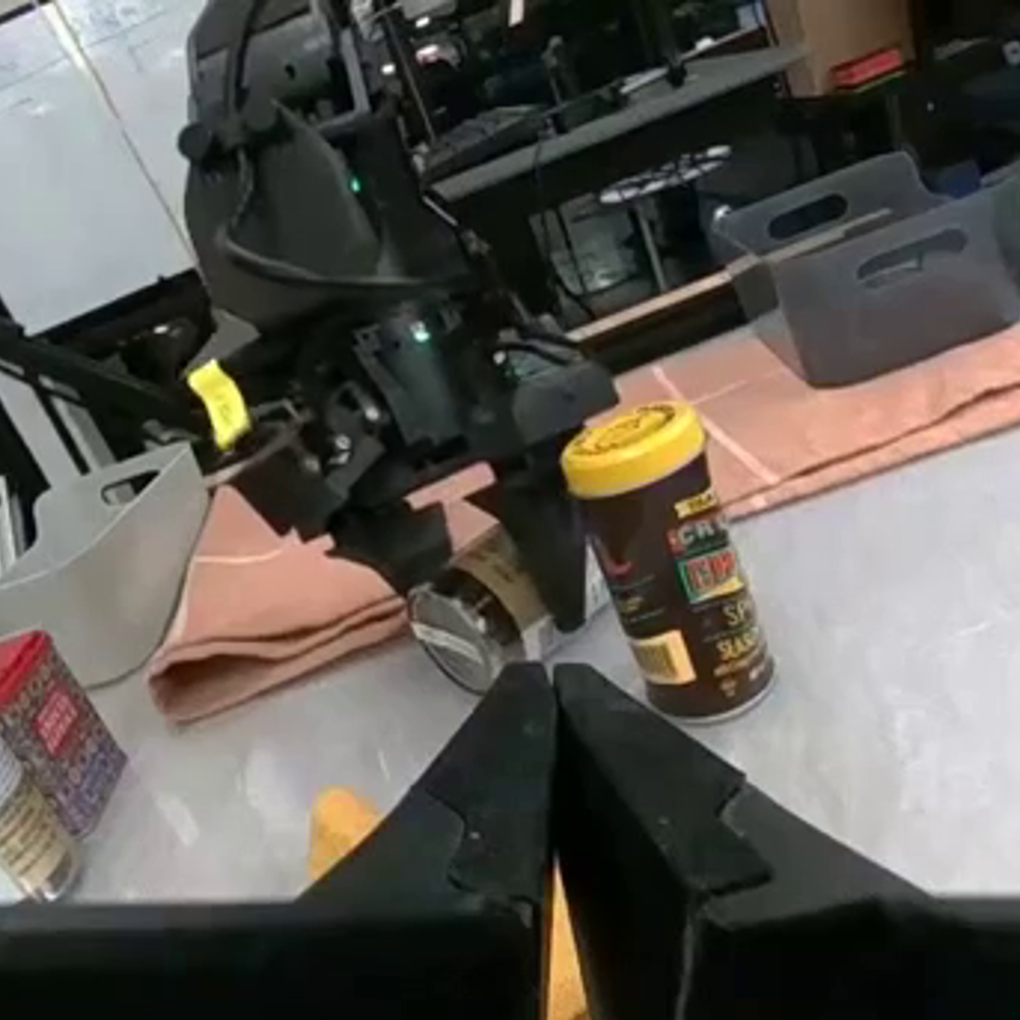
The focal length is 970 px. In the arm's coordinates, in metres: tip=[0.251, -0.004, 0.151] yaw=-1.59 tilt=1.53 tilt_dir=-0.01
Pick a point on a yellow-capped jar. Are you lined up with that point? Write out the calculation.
Yellow-capped jar: pixel (673, 566)
Where the gripper would land if lowered straight down: below the image
Gap right in the image ≈ 0.030 m
Gap up in the image ≈ 0.209 m
Image right, in the arm's axes = (cos(yaw), sin(yaw)) = (cos(-1.59), sin(-1.59)) = (-0.019, -1.000)
Image up, in the arm's axes = (-sin(yaw), cos(yaw)) = (1.000, -0.019)
Move = gap right × image right + gap up × image up = 0.030 × (-0.019, -1.000) + 0.209 × (1.000, -0.019) = (0.208, -0.034) m
New position = tip + move = (0.251, -0.004) + (0.208, -0.034) = (0.459, -0.038) m
Length of the move = √(0.208² + (-0.034)²) = 0.211 m
Lined up (within 0.02 m)? 0.211 ≥ 0.02, so no
